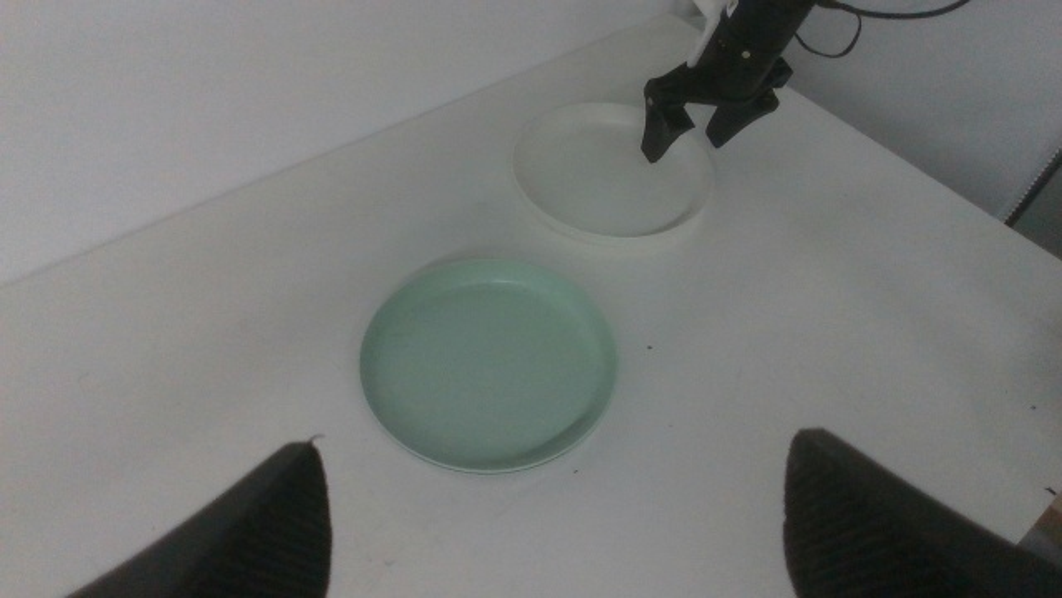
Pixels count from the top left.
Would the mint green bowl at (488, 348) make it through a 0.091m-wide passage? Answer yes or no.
no
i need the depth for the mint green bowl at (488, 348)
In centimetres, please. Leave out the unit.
56.5
